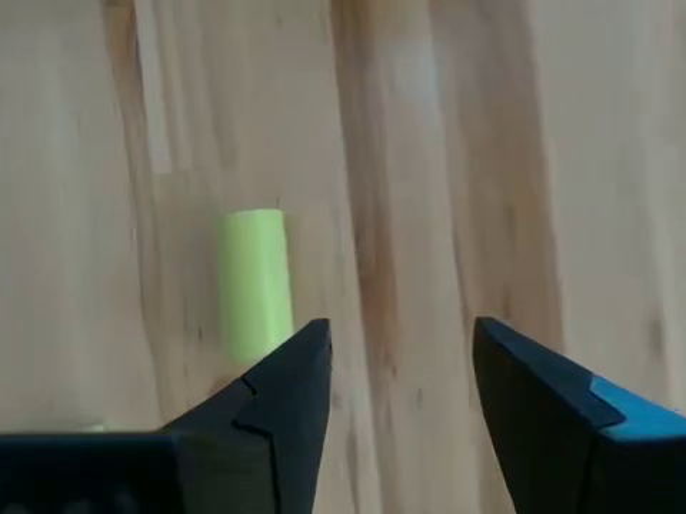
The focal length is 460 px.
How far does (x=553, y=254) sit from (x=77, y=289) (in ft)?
0.707

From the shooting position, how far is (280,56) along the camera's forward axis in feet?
0.686

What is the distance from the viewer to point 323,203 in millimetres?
208

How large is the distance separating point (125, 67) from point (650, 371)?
0.896 feet

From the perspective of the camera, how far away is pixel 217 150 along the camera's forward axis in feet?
0.694

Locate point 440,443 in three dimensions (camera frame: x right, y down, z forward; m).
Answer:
(0.044, 0.083, 0.205)

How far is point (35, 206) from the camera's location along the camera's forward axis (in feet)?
0.715

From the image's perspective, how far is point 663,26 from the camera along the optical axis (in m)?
0.196

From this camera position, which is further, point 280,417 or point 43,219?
point 43,219

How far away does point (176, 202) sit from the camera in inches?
8.38

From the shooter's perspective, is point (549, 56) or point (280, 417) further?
point (549, 56)

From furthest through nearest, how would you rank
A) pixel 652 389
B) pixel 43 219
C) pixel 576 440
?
pixel 43 219
pixel 652 389
pixel 576 440

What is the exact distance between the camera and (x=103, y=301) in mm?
216

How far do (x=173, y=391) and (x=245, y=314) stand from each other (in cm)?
6.2

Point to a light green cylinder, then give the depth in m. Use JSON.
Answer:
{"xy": [255, 283], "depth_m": 0.184}

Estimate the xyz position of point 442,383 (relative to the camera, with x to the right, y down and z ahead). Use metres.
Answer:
(0.044, 0.056, 0.205)

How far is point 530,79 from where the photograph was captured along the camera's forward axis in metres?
0.201
